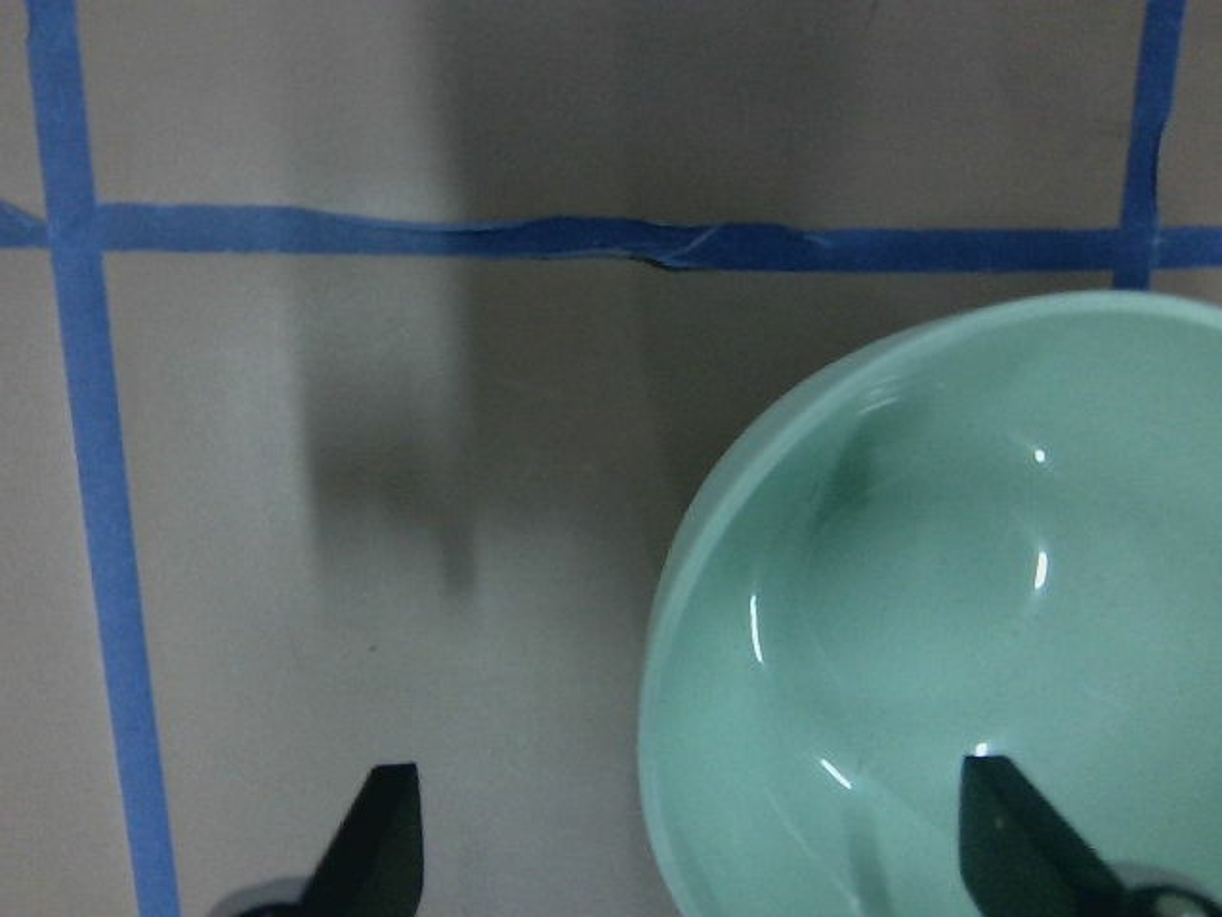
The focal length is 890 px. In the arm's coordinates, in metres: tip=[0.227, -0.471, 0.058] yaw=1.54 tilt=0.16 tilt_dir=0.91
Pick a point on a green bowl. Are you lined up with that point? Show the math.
Green bowl: at (951, 554)
Spot straight below the gripper: (673, 747)
Error right in the image ≈ 0.076 m
Error up in the image ≈ 0.021 m
Image right, in the arm's axes = (cos(yaw), sin(yaw)) = (cos(1.54), sin(1.54)) = (0.031, 1.000)
Image up, in the arm's axes = (-sin(yaw), cos(yaw)) = (-1.000, 0.031)
Move = error right × image right + error up × image up = 0.076 × (0.031, 1.000) + 0.021 × (-1.000, 0.031) = (-0.019, 0.077) m
New position = tip + move = (0.227, -0.471) + (-0.019, 0.077) = (0.208, -0.394) m
Distance to move = √((-0.019)² + 0.077²) = 0.079 m
Lined up (within 0.02 m)? 0.079 ≥ 0.02, so no
